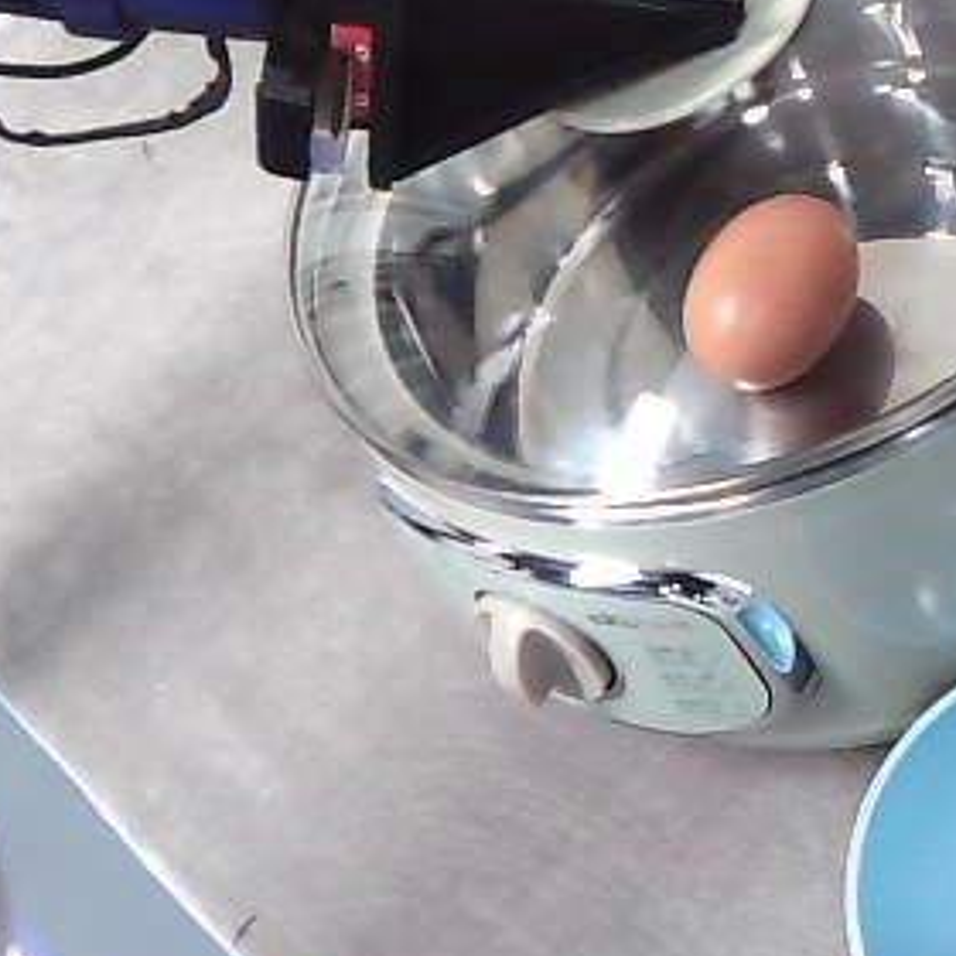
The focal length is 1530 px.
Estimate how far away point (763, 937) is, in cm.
40.6
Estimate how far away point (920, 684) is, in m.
0.366
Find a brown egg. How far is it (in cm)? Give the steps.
Pixel: (773, 285)
Edge pixels: (771, 199), (771, 390)
Span in the image = 390 - 199 = 191 px
Physical span ≈ 5.1 cm
Depth = focal length × physical span / span in the image = 1530 × 5.1 / 191 = 40.9 cm
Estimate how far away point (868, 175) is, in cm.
46.8
